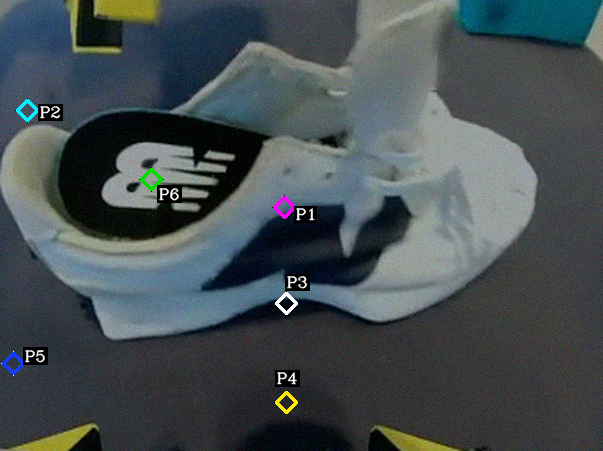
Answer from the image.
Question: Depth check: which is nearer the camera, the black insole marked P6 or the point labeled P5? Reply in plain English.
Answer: The black insole marked P6.

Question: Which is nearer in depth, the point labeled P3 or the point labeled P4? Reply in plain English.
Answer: The point labeled P4 is in front.

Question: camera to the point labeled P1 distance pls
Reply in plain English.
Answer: About 5.3 inches from the camera.

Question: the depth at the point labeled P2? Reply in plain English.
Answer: It's roughly 12.2 inches from the lens.

